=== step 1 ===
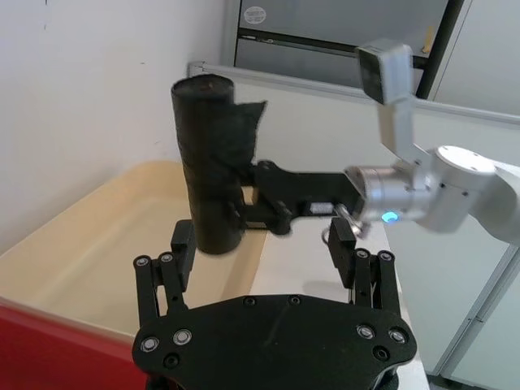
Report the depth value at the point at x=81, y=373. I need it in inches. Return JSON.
{"estimate_in": 10.2}
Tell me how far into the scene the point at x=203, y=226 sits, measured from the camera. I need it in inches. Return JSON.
{"estimate_in": 11.0}
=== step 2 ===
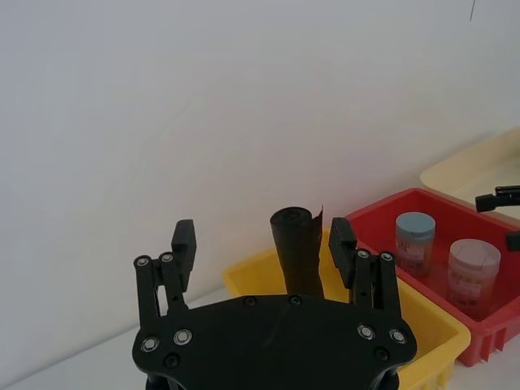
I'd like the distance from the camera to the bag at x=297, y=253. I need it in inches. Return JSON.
{"estimate_in": 12.6}
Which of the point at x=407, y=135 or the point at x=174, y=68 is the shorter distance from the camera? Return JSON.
{"estimate": "point at x=174, y=68"}
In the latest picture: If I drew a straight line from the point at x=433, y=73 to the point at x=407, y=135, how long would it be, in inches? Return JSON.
{"estimate_in": 4.3}
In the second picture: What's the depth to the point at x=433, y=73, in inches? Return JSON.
{"estimate_in": 21.6}
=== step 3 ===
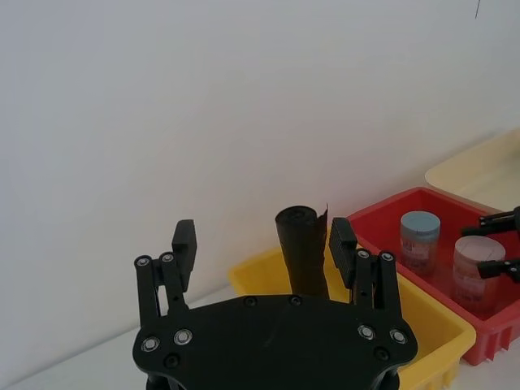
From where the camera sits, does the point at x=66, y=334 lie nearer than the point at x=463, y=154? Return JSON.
{"estimate": true}
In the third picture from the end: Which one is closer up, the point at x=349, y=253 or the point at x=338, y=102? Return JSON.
{"estimate": "point at x=349, y=253"}
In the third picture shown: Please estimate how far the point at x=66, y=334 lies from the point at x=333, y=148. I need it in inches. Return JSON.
{"estimate_in": 17.5}
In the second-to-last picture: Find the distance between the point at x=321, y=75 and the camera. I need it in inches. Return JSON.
{"estimate_in": 17.2}
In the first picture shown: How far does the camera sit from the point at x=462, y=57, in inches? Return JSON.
{"estimate_in": 34.7}
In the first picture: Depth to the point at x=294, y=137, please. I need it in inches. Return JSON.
{"estimate_in": 32.4}
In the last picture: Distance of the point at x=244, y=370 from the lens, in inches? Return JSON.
{"estimate_in": 3.9}
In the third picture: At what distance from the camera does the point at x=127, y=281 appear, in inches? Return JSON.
{"estimate_in": 16.4}
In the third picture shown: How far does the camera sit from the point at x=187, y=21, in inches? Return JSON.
{"estimate_in": 13.3}
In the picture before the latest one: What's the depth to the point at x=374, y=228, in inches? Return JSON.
{"estimate_in": 19.9}
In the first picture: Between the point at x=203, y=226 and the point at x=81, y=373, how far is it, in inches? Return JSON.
{"estimate_in": 6.1}
